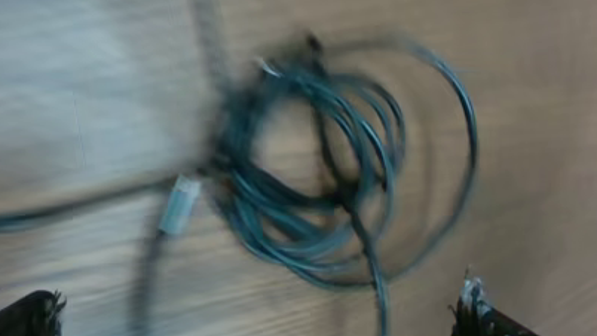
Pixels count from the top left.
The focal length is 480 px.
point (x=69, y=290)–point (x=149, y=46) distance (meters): 0.12
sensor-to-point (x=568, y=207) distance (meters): 0.41
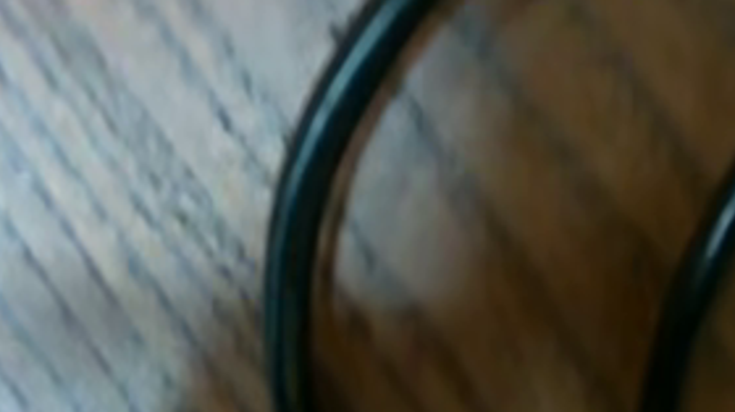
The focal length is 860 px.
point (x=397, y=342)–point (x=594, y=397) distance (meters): 0.02
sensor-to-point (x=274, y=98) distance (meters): 0.09
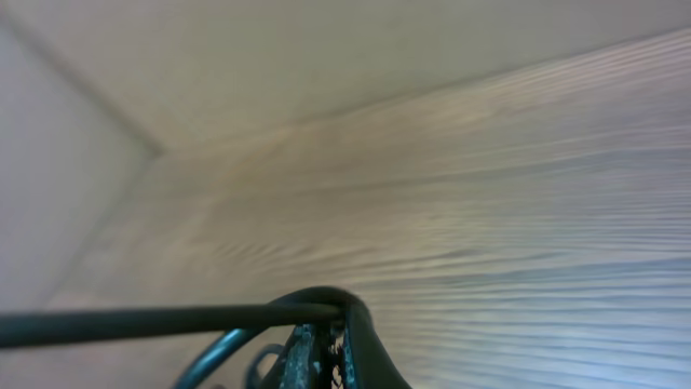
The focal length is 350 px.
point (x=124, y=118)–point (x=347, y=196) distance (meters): 0.68
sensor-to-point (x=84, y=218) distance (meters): 0.79
